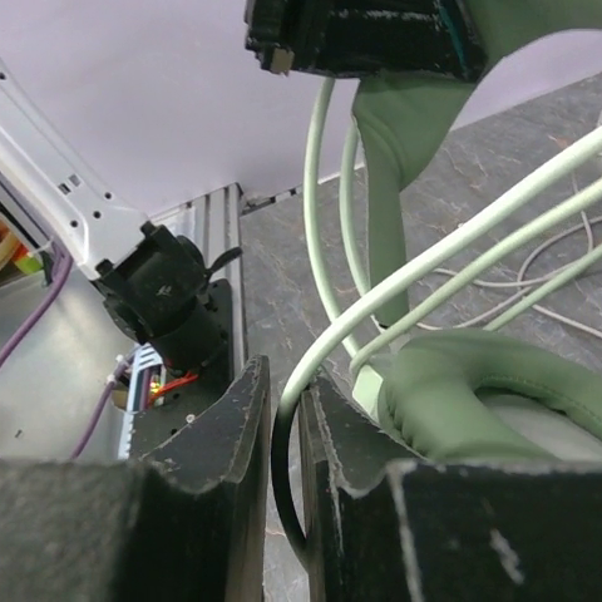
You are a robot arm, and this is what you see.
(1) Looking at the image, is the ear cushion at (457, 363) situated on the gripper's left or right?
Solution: right
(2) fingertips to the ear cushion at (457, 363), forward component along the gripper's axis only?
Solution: Approx. 7 millimetres.
